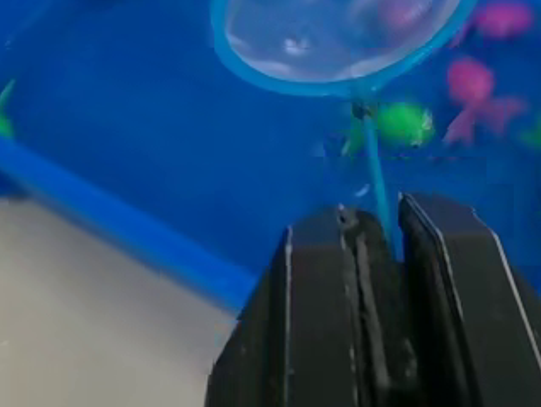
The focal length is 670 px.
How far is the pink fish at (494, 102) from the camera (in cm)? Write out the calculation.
Actual size ≈ 2.9 cm
Endpoints: (453, 101), (524, 104)
Size in the image = √((524 - 453)² + (104 - 101)²) = 71 px
Distance = focal length × actual size / size in the image = 670 × 2.9 / 71 = 27.4 cm
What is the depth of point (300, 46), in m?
0.194
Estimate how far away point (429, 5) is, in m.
0.182
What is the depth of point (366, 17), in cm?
19.3
